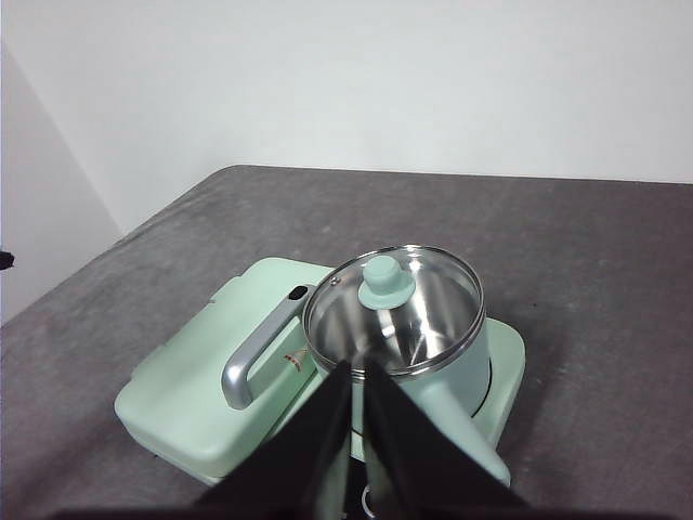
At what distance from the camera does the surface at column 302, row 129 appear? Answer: Seen from the camera, the surface at column 302, row 129 lies at a depth of 98.2 cm.
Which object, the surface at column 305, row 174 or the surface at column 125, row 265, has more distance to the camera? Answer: Between the surface at column 305, row 174 and the surface at column 125, row 265, the object deeper in the scene is the surface at column 305, row 174.
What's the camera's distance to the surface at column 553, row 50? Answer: From the lens, the surface at column 553, row 50 is about 67.6 cm away.
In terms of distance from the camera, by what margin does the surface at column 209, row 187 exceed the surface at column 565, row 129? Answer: Seen from the camera, the surface at column 209, row 187 lies further off than the surface at column 565, row 129 by about 33.7 cm.
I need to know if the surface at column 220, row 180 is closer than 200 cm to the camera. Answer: yes
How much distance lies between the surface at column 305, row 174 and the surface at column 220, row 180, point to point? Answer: The surface at column 305, row 174 and the surface at column 220, row 180 are 21.3 cm apart.
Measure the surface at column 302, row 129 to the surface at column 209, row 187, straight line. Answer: The segment joining the surface at column 302, row 129 and the surface at column 209, row 187 has a length of 25.3 cm.
